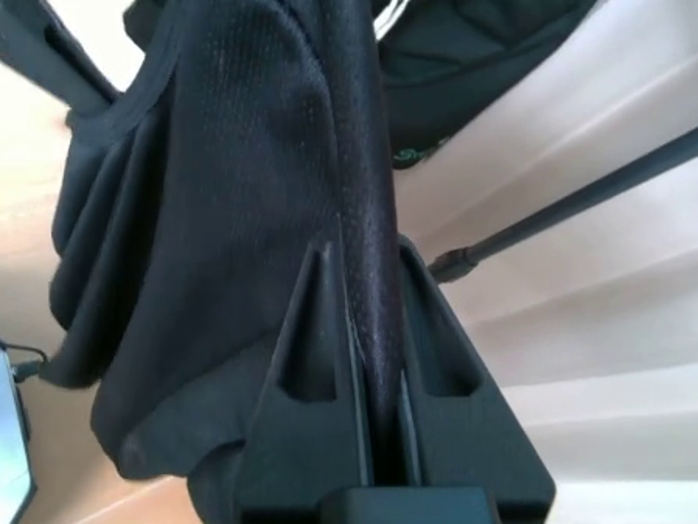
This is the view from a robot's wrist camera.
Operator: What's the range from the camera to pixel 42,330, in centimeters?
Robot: That's 98.8cm.
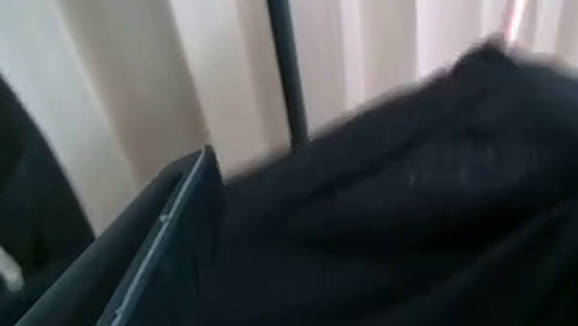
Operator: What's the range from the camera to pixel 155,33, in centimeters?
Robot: That's 73.8cm.
